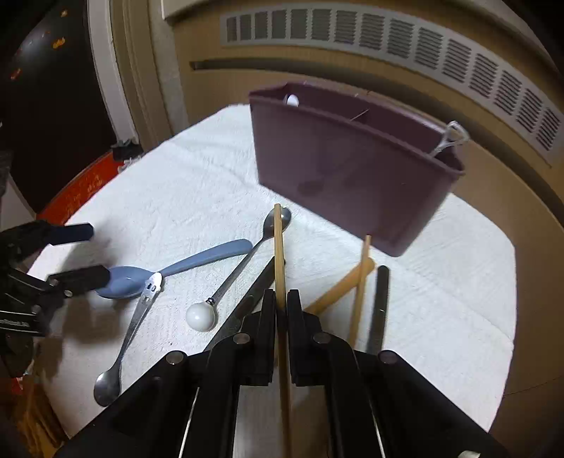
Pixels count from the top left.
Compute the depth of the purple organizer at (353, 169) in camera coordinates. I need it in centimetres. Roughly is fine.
15
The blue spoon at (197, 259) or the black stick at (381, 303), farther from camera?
blue spoon
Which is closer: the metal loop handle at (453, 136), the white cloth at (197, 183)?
metal loop handle
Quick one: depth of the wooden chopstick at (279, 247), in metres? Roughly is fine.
0.16
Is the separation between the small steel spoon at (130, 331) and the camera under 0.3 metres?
yes
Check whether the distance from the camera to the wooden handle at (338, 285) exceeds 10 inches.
no
